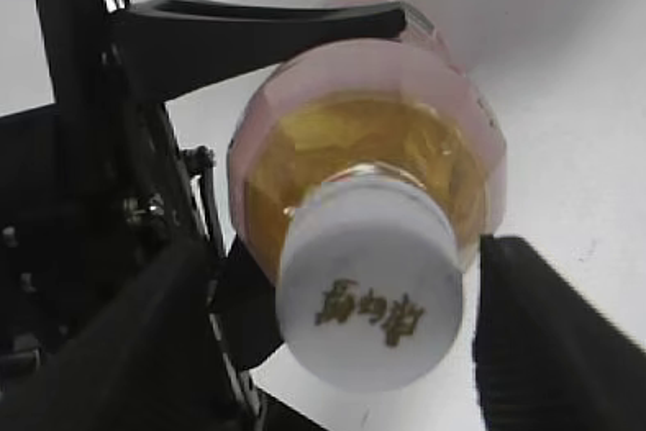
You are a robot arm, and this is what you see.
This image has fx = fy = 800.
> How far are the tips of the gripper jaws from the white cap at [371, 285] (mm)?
10 millimetres
